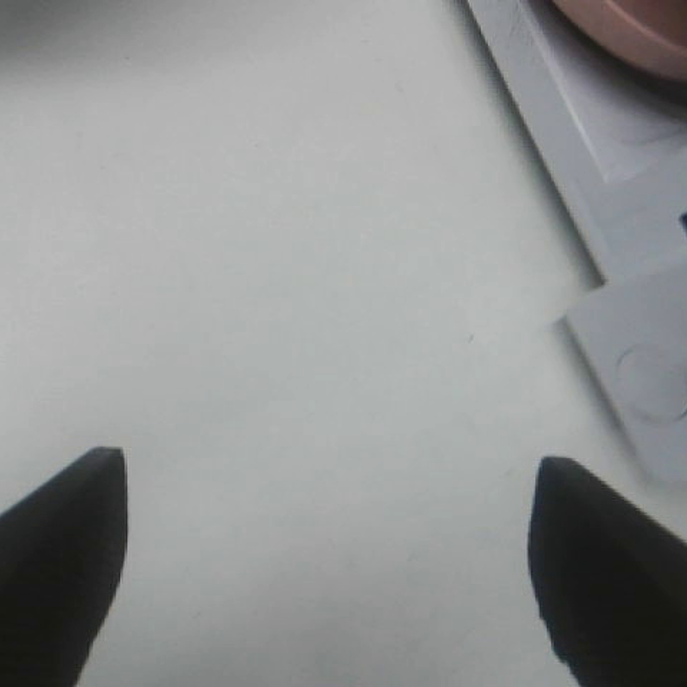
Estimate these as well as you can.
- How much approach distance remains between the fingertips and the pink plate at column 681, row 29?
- About 28.7 cm.
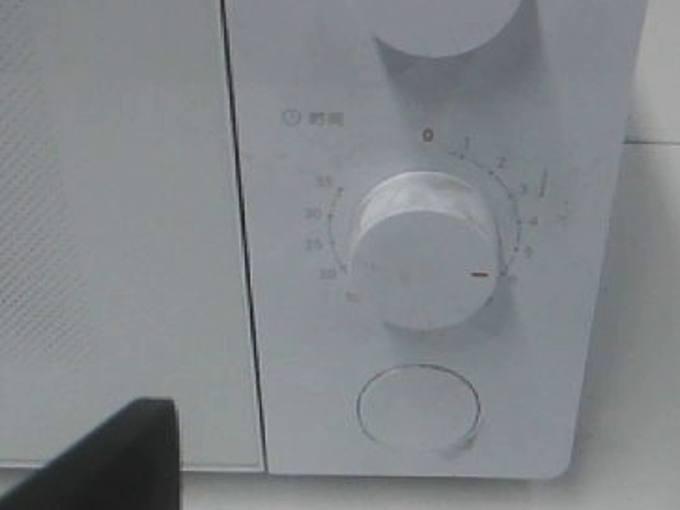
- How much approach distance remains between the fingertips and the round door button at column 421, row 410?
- About 13.3 cm.
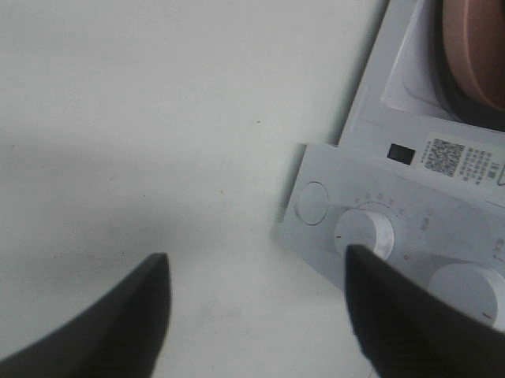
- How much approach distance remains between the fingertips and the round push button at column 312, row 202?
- About 18.7 cm.
